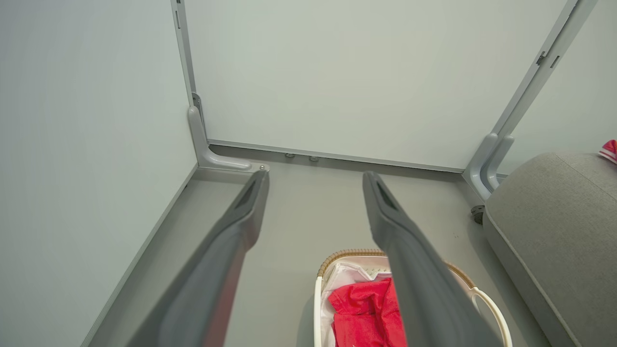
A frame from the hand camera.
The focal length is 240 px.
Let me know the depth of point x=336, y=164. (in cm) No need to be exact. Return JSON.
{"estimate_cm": 96}
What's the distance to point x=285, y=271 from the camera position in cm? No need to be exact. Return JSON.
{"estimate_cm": 59}
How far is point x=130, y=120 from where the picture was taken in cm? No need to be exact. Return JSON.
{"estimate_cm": 42}
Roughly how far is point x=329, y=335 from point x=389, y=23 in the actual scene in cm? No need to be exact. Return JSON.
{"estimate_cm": 74}
